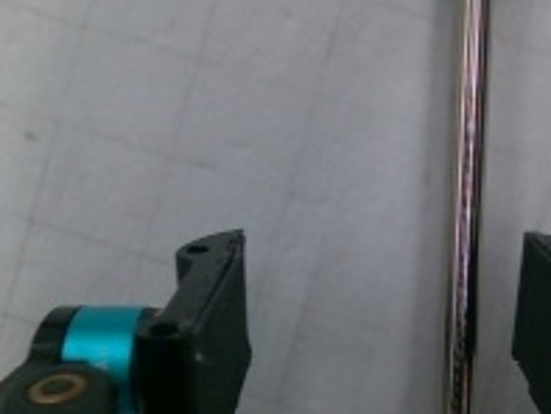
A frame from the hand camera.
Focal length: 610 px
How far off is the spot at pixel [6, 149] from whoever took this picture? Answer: 0.126 m
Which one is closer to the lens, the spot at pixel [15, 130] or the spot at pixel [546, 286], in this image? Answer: the spot at pixel [546, 286]
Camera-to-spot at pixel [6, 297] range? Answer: 0.125 m
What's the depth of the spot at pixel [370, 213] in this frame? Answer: 0.116 m
